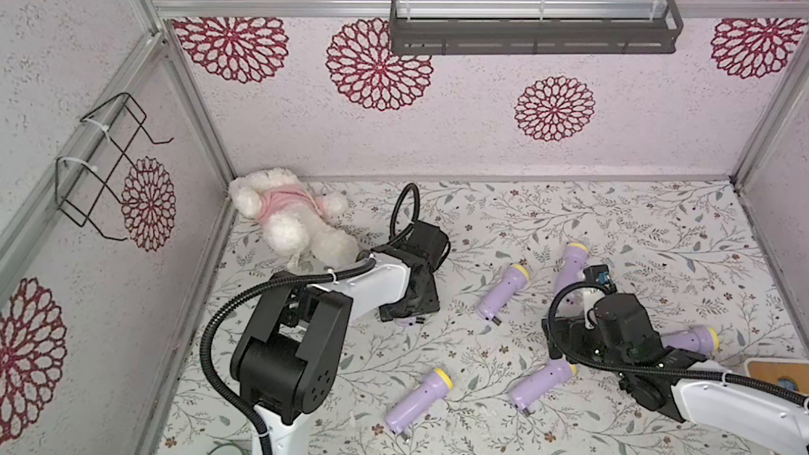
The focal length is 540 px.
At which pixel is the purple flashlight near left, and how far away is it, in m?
(438, 383), 0.889 m
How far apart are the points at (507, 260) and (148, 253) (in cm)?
66.8
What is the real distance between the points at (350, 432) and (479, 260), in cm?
40.5
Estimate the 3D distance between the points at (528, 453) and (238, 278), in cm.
64.4
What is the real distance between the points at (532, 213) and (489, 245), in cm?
12.8
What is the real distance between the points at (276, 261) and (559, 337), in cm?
60.1
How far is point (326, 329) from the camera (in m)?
0.544
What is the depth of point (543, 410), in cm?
89.5
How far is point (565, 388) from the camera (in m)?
0.922
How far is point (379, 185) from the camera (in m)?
1.227
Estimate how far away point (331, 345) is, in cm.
54.2
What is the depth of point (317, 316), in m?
0.550
